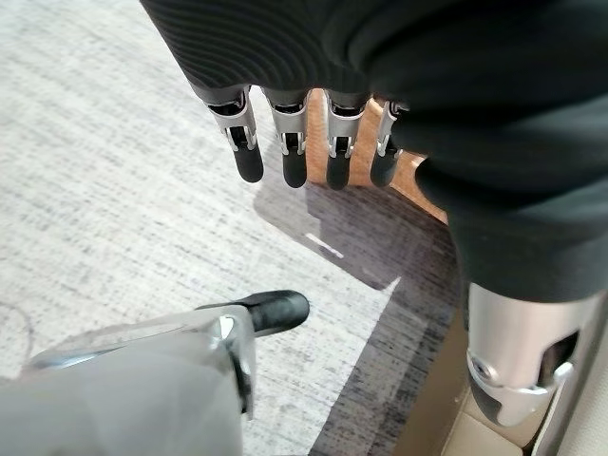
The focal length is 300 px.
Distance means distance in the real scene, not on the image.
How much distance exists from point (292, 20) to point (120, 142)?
0.51 meters

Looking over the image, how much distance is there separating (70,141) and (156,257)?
0.22 m

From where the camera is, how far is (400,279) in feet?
1.75

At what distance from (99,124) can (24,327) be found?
31.5cm

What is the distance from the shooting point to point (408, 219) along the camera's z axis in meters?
0.55

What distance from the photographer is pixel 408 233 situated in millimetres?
547

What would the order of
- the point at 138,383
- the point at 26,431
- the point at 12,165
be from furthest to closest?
the point at 12,165 > the point at 138,383 > the point at 26,431

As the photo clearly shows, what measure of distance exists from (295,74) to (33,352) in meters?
0.54

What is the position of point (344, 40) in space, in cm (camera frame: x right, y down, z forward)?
(0.7, -4.1, 5.9)

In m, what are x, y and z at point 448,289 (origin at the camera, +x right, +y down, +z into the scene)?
(0.261, 0.085, 0.551)

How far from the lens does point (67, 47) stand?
1.521 ft

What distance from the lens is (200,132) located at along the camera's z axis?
0.49m

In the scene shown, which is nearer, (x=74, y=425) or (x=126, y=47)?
(x=74, y=425)

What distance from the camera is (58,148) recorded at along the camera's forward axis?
1.457 ft

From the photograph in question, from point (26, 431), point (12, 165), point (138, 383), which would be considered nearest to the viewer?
point (26, 431)

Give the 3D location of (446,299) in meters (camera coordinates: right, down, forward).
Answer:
(0.254, 0.104, 0.547)

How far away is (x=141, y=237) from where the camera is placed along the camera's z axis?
45.2cm

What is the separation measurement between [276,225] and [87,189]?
290mm

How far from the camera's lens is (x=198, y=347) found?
18.3 cm

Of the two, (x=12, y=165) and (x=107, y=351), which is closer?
(x=107, y=351)

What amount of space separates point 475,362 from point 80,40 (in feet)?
2.21

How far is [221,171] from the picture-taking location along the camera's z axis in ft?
1.61
